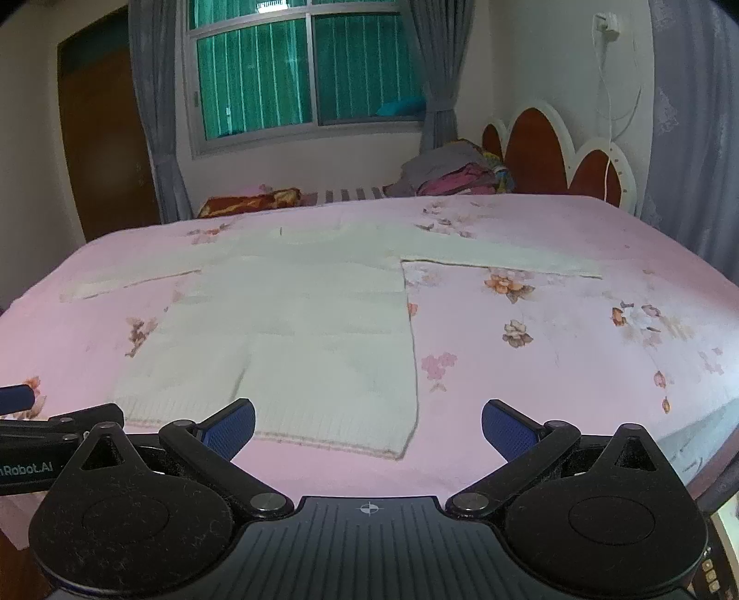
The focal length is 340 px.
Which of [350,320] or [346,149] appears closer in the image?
[350,320]

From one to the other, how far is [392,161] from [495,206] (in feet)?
4.94

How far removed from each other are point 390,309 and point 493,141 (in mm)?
1954

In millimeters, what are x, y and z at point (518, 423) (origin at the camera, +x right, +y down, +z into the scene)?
(48, 34, 101)

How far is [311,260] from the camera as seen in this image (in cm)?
60.2

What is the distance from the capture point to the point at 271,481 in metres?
0.25

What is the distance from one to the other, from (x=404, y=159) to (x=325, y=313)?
202.4cm

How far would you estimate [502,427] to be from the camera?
4.39 inches

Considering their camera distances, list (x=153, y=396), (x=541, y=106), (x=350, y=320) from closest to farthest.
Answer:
(x=153, y=396) → (x=350, y=320) → (x=541, y=106)

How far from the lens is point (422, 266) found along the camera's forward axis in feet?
1.86

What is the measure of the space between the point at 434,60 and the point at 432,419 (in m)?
2.27

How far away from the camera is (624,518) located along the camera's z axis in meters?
0.04

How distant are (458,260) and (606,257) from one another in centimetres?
32.9

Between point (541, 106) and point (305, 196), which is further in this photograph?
point (305, 196)

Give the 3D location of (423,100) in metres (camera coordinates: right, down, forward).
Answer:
(0.372, -1.511, 2.017)

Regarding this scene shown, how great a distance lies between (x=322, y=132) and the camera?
2019mm

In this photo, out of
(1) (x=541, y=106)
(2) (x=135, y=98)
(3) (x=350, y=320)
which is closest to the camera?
(3) (x=350, y=320)

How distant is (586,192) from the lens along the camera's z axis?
1.12m

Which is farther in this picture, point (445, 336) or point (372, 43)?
point (372, 43)

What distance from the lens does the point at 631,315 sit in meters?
0.41

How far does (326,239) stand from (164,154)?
1.94m

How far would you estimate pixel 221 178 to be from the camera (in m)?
2.06

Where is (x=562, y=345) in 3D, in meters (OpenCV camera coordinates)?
(0.235, 0.032, 0.374)
